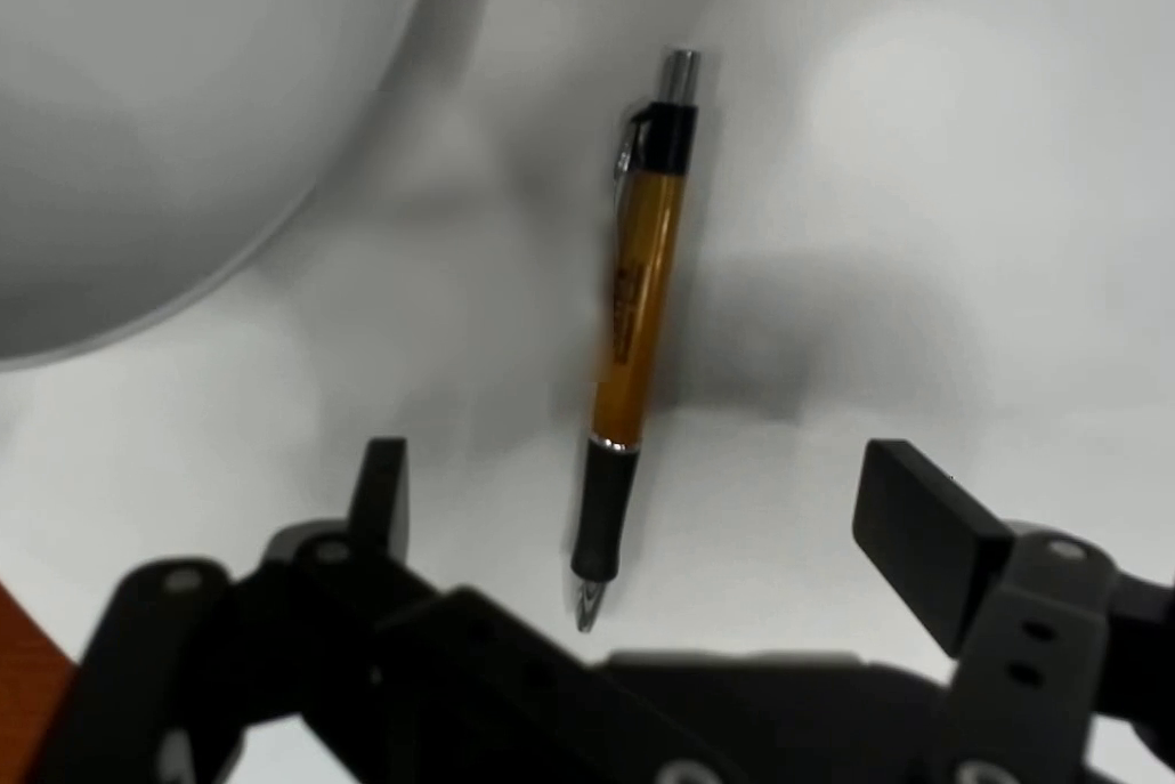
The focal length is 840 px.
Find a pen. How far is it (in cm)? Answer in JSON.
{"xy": [645, 294], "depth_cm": 18.4}
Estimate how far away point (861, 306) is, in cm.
19.4
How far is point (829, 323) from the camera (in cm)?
19.5
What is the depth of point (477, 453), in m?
0.21
